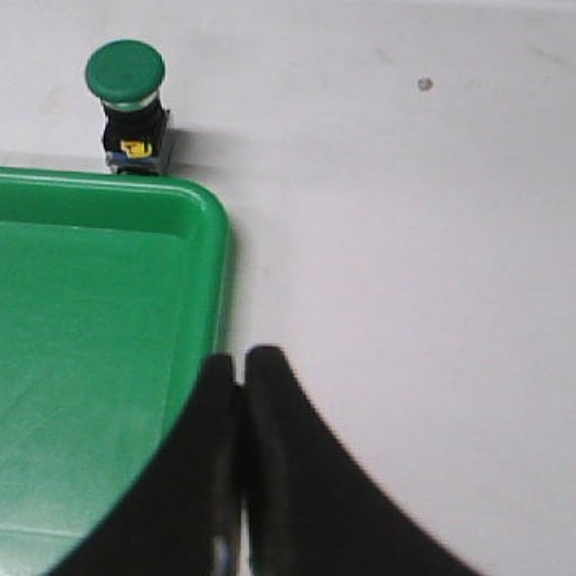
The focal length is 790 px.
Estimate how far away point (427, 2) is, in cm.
50.3
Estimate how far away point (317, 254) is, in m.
0.41
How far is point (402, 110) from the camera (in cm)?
45.8
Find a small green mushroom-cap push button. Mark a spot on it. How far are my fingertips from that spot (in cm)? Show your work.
Where the fingertips would meet: pixel (256, 413), depth ≈ 11.7 cm
Small green mushroom-cap push button: pixel (123, 68), depth ≈ 37.8 cm
Forward = object depth - fingertip depth = 37.8 - 11.7 = 26.1 cm
Right of the fingertips ≈ -5.6 cm
Down from the fingertips ≈ -9.2 cm
Total distance = sqrt(forward^2 + right^2 + down^2) = sqrt(26.1^2 + (-5.6)^2 + (-9.2)^2) = 28.2 cm
